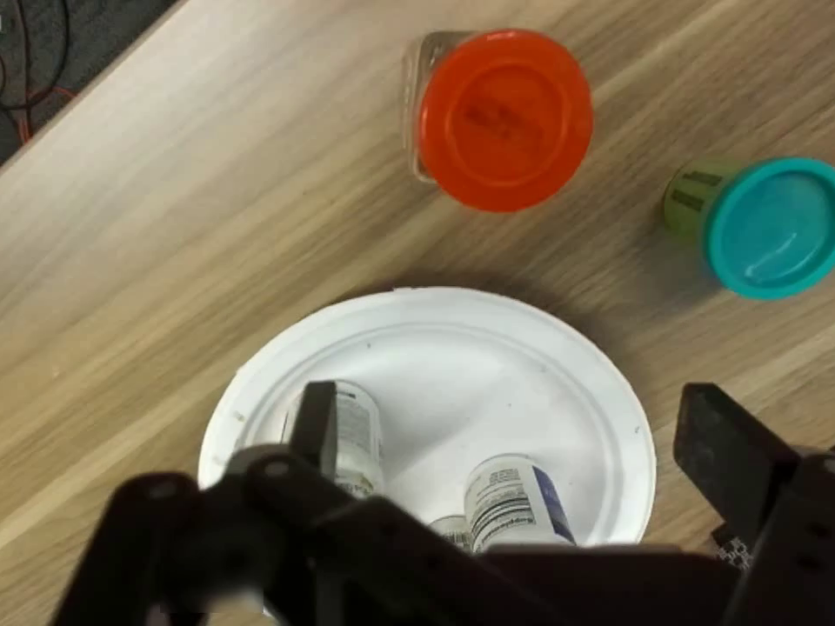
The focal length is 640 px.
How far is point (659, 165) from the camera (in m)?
0.267
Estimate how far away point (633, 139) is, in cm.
26.3
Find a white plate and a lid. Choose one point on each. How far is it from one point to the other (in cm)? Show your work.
White plate: at (488, 381), depth ~ 30.4 cm
Lid: at (504, 118), depth ~ 15.6 cm
Difference in the image plane ~ 8.1 cm
Depth difference = 30.4 - 15.6 = 14.8 cm
Total distance = sqrt(difference in the image plane**2 + depth difference**2) = sqrt(8.1**2 + 14.8**2) = 16.9 cm
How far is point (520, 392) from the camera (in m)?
0.306
